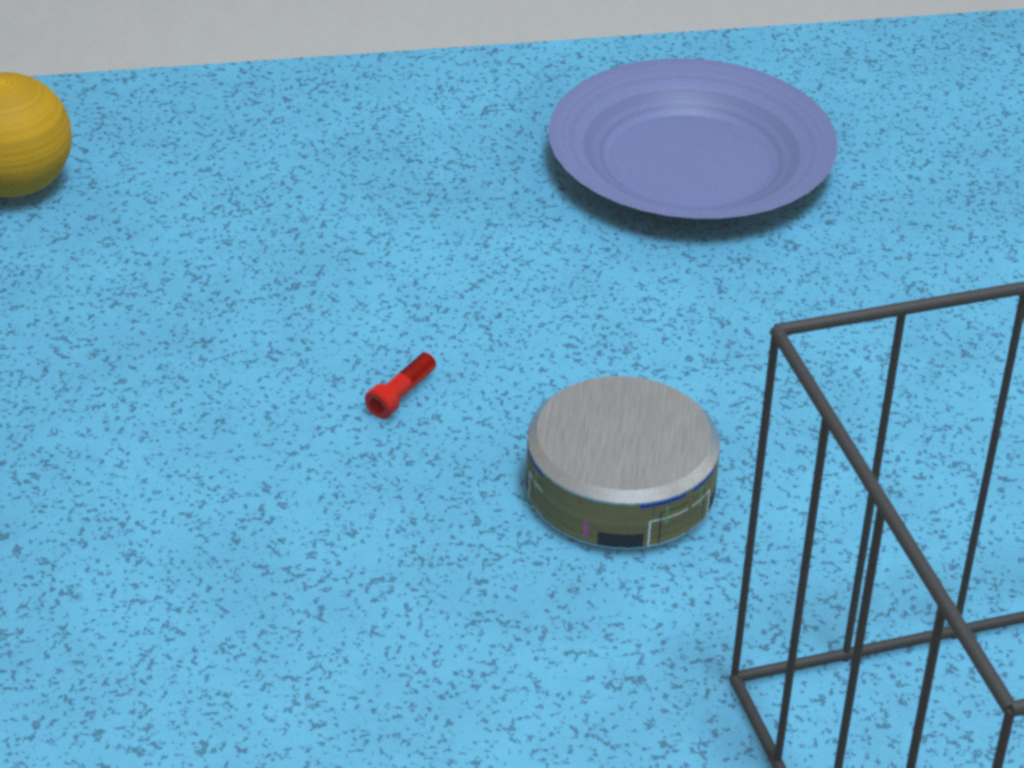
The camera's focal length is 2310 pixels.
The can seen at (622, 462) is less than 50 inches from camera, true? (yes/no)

Yes.

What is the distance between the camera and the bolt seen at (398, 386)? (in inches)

42.2 inches.

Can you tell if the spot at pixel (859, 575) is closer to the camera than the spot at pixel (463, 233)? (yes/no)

Yes.

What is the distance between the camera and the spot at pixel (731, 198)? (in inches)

47.6 inches.

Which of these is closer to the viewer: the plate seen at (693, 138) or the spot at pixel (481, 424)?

The spot at pixel (481, 424).

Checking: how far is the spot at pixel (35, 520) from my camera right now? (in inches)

39.9 inches.

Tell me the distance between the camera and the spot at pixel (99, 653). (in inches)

37.5 inches.

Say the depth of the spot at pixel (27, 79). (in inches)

46.3 inches.

